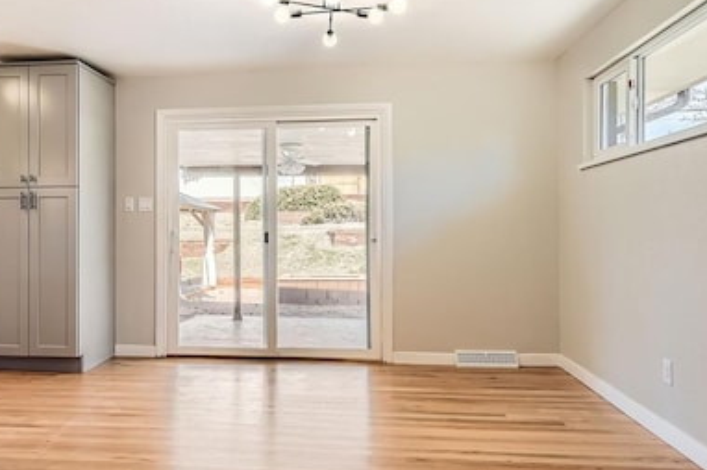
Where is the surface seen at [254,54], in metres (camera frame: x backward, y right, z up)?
(-4.24, -0.73, 1.31)

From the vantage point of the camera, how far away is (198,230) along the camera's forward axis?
15.9 feet

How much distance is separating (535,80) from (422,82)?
33.6 inches

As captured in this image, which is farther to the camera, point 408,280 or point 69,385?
point 408,280

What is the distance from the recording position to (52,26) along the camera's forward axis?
3.54 metres

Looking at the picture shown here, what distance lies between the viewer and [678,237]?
2943 millimetres

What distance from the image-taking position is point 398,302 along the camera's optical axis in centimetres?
470

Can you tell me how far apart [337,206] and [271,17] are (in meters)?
1.71

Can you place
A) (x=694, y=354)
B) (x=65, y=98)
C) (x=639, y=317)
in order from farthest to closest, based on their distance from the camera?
1. (x=65, y=98)
2. (x=639, y=317)
3. (x=694, y=354)

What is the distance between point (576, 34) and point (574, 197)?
110 cm

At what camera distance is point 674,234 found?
2.98 m

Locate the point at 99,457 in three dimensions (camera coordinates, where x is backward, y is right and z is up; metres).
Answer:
(-2.60, -1.16, -1.02)

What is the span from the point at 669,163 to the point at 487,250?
70.6 inches

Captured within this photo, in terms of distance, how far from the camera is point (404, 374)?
4.33 m

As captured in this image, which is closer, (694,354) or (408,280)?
(694,354)

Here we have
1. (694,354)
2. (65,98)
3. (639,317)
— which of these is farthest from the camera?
(65,98)

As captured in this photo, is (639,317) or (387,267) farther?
(387,267)

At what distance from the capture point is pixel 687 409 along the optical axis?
9.36ft

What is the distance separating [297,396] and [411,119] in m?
2.32

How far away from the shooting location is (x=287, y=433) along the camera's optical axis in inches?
118

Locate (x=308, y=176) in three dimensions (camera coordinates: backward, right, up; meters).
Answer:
(-4.80, -0.38, 0.48)

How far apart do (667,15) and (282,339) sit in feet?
11.1

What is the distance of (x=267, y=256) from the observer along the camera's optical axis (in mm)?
4798
